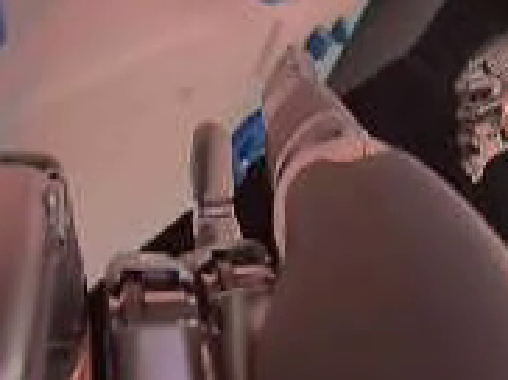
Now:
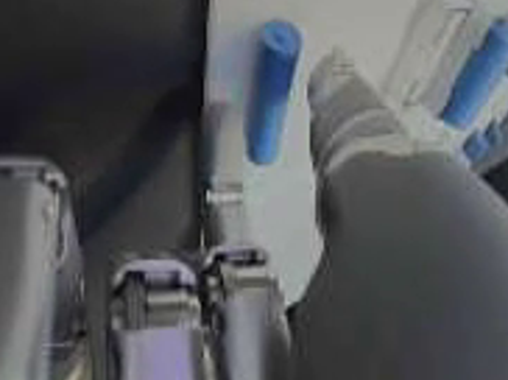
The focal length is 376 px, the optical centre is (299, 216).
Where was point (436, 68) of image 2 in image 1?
out of view
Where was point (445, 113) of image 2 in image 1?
out of view
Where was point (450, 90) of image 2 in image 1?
out of view
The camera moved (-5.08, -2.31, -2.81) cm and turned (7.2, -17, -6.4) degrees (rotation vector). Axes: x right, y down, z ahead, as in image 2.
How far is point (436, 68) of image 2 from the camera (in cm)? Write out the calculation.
Match in image 1: out of view, so can't triangulate
Depth ≈ 19.5 cm
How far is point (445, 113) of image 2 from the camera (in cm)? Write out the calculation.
Match in image 1: out of view, so can't triangulate
Depth ≈ 22.1 cm
